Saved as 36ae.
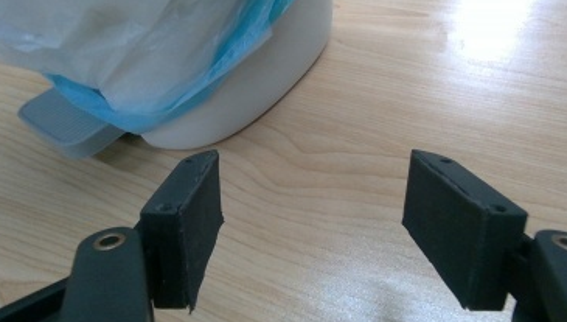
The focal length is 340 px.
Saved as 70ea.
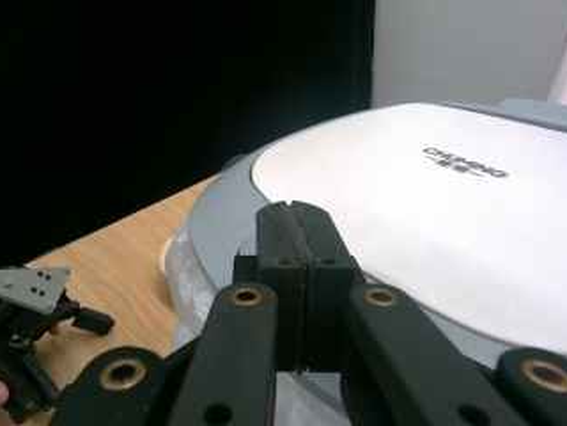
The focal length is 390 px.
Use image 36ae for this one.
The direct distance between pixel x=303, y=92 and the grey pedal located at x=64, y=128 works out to 13.7 centimeters.
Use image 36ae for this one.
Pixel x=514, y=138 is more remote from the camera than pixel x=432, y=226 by 8.8 centimeters.
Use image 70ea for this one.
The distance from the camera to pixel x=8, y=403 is 29.1 centimeters.
